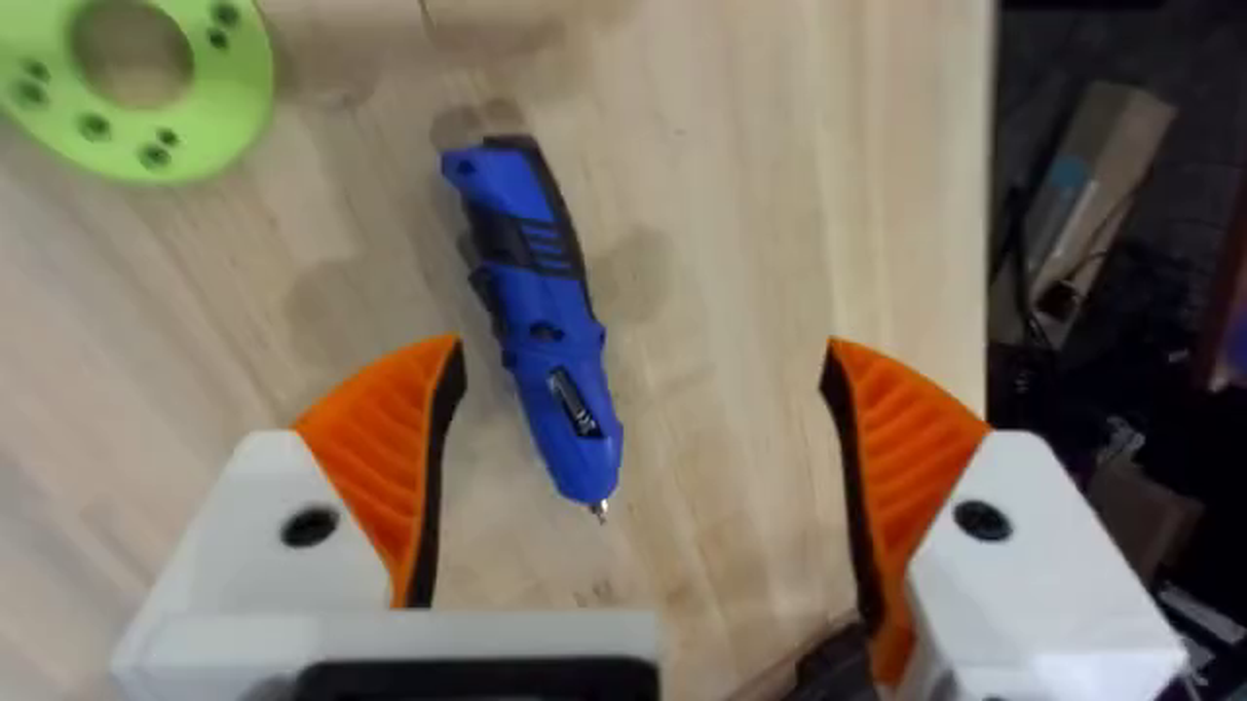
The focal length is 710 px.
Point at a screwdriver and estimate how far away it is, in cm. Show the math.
Location: (536, 330)
Opposite edges: (501, 343), (594, 315)
Size in pixels = sqrt((594 - 501)**2 + (343 - 315)**2) = 97 px
True size ~ 4.8 cm
Depth = focal length * true size / size in pixels = 710 * 4.8 / 97 = 35.1 cm
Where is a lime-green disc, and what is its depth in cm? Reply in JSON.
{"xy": [137, 78], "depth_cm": 26.6}
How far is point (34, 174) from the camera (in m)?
0.269
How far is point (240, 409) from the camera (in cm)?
33.5
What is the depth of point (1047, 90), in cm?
172.6
